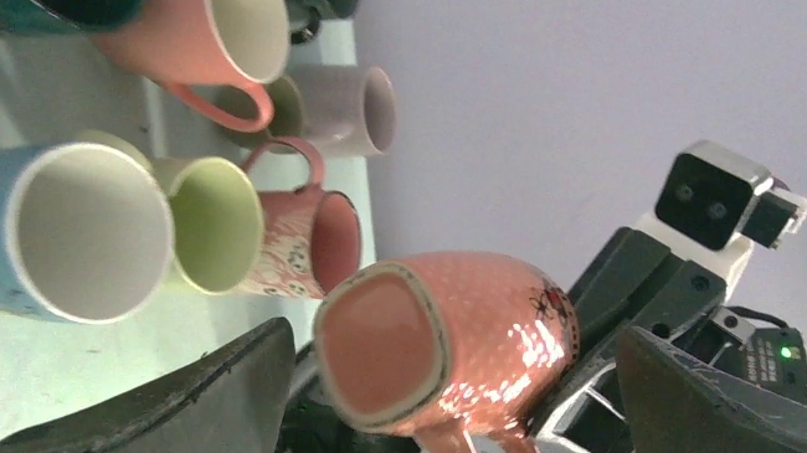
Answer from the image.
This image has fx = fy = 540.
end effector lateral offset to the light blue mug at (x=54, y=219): 20.9 centimeters left
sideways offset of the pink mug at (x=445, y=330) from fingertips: 0.3 centimeters left
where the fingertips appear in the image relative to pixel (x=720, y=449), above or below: above
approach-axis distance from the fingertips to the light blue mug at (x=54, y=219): 11.3 centimeters
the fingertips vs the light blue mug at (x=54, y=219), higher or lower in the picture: lower
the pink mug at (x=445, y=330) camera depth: 13.7 centimeters
